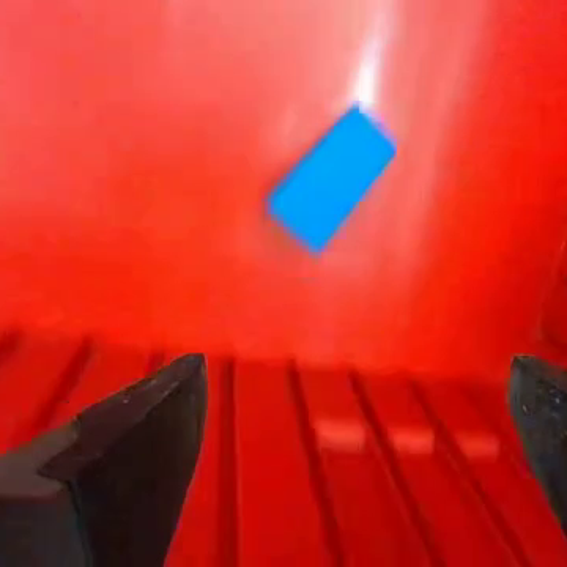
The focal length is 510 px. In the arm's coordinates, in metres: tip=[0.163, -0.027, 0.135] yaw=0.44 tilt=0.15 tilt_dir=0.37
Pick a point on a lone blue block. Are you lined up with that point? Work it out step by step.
Lone blue block: at (333, 178)
Where the gripper would land: (292, 229)
Error right in the image ≈ 0.019 m
Error up in the image ≈ 0.022 m
Image right, in the arm's axes = (cos(yaw), sin(yaw)) = (cos(0.44), sin(0.44)) = (0.905, 0.426)
Image up, in the arm's axes = (-sin(yaw), cos(yaw)) = (-0.426, 0.905)
Move = error right × image right + error up × image up = 0.019 × (0.905, 0.426) + 0.022 × (-0.426, 0.905) = (0.008, 0.028) m
Target = tip + move = (0.163, -0.027) + (0.008, 0.028) = (0.171, 0.001) m
Length of the move = √(0.008² + 0.028²) = 0.029 m
Lined up (within 0.02 m)? 0.029 ≥ 0.02, so no
